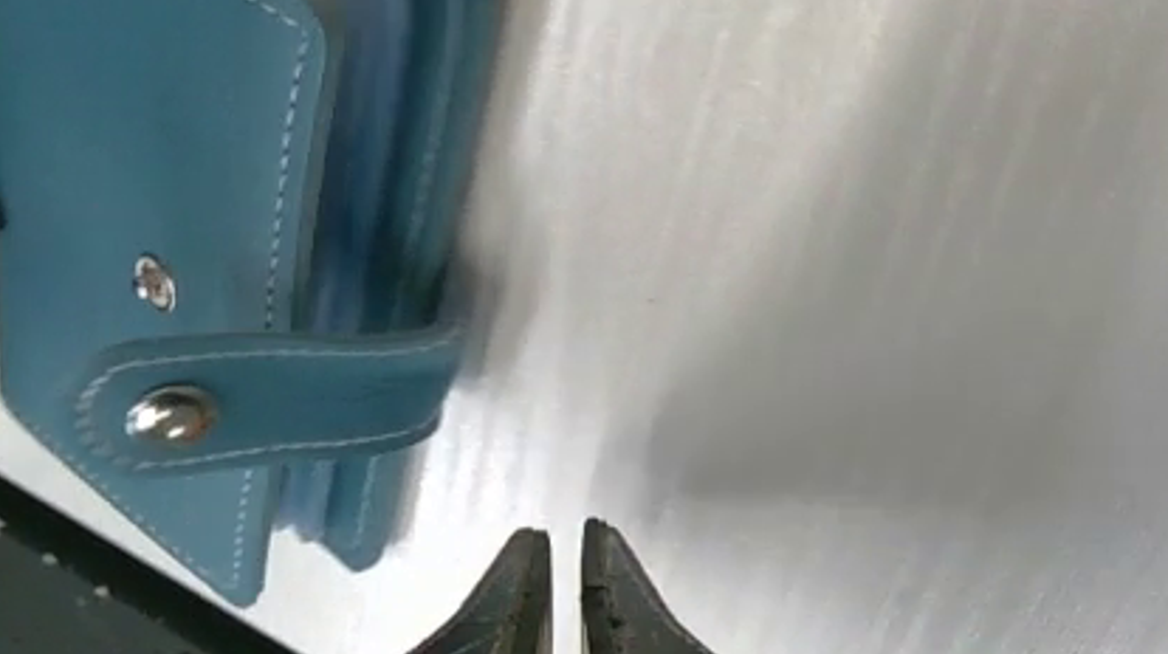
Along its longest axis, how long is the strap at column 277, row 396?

4.5 cm

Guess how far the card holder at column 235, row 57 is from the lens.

12.6 cm

